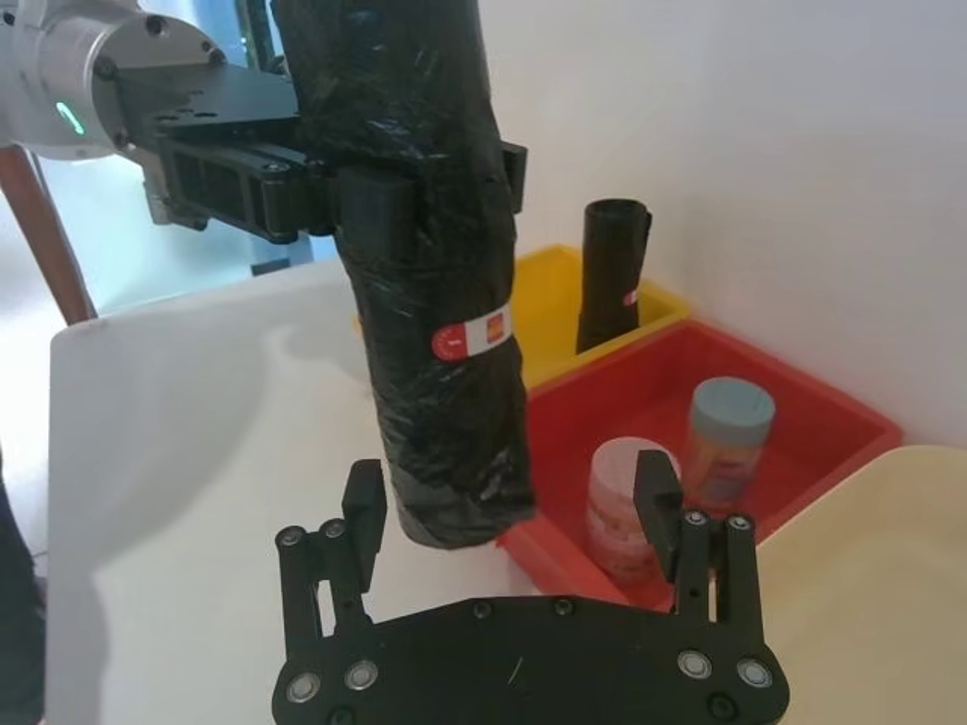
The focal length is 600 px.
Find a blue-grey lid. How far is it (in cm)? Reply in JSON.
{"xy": [733, 411], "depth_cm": 36.9}
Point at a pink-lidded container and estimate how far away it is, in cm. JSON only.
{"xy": [620, 547], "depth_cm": 33.8}
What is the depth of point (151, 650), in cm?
35.2
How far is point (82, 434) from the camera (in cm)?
50.7
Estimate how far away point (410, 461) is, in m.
0.18
